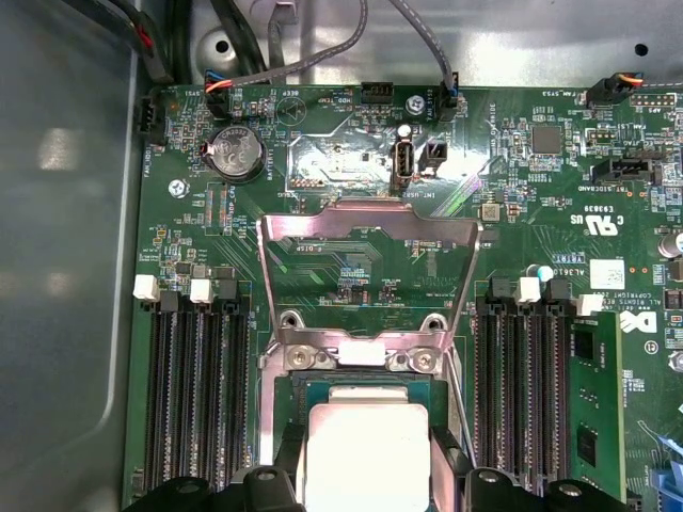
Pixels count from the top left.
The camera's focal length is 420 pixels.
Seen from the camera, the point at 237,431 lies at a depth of 15.9 cm.
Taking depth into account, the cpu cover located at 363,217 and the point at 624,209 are 11.9 cm apart.
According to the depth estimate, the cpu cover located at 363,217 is 10.8 cm from the camera.
